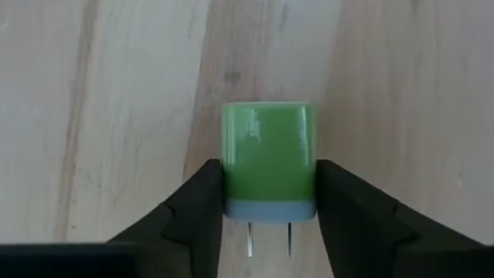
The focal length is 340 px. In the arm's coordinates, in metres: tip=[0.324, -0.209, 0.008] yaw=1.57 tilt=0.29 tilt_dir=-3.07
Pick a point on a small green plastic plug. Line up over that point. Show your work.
Small green plastic plug: pixel (266, 161)
Where the gripper would land: (266, 171)
Offset right in the image ≈ 0.000 m
Offset up in the image ≈ 0.006 m
Image right, in the arm's axes = (cos(yaw), sin(yaw)) = (cos(1.57), sin(1.57)) = (0.001, 1.000)
Image up, in the arm's axes = (-sin(yaw), cos(yaw)) = (-1.000, 0.001)
Move = offset right × image right + offset up × image up = 0.000 × (0.001, 1.000) + 0.006 × (-1.000, 0.001) = (-0.006, 0.000) m
New position = tip + move = (0.324, -0.209) + (-0.006, 0.000) = (0.318, -0.209) m
Length of the move = √((-0.006)² + 0.000²) = 0.006 m
Lined up to begin with (within 0.02 m)? 0.006 < 0.02, so yes
